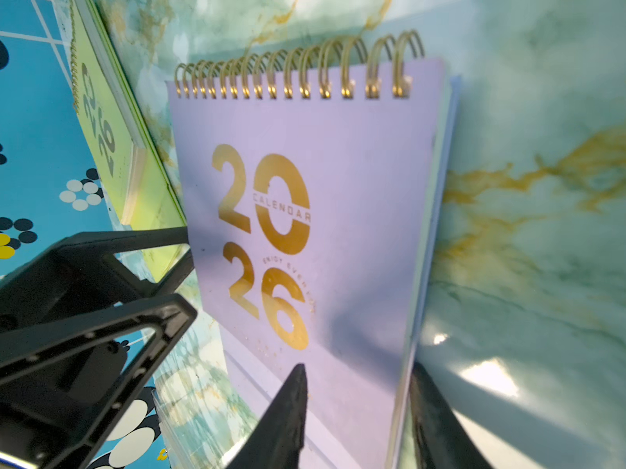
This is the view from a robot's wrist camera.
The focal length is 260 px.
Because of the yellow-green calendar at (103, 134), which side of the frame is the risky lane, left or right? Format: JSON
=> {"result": "left"}
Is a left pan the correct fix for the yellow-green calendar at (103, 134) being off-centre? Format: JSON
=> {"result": "yes"}
